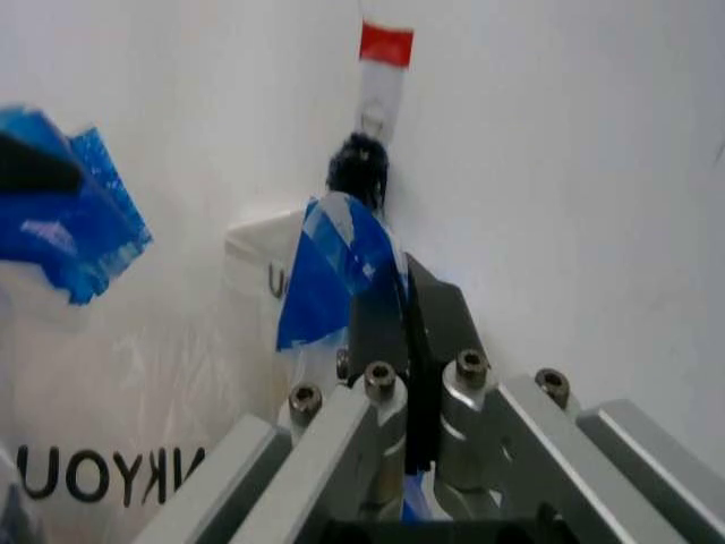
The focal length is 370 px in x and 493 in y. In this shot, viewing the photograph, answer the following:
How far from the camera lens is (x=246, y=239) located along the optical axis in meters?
0.444

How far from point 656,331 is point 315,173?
35.2 centimetres

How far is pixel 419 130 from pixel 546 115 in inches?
4.72

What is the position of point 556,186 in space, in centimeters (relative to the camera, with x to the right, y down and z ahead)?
(18.8, -6.3, 34.4)

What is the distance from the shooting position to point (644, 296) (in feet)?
1.082

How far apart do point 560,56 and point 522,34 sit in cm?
3.6

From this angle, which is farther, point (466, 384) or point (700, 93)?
point (700, 93)

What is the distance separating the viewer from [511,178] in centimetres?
35.8

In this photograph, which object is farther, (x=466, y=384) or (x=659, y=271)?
(x=659, y=271)

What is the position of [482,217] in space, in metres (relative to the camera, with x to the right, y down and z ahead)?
(0.127, -0.045, 0.374)

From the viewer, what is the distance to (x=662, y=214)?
0.315m

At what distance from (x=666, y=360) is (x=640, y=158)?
14.1cm

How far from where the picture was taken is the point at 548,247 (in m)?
0.354

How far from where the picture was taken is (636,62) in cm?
30.5

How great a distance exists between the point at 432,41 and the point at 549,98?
120mm

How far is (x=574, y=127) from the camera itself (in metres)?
0.331

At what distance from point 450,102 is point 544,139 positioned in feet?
0.306

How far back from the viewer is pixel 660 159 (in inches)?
12.19

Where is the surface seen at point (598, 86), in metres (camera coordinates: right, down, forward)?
(0.212, -0.125, 0.319)

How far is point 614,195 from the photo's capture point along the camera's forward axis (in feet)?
1.072
